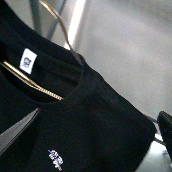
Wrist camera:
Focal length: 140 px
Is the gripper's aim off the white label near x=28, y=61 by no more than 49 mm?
No.
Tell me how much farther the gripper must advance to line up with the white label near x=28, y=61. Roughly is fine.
4 in.
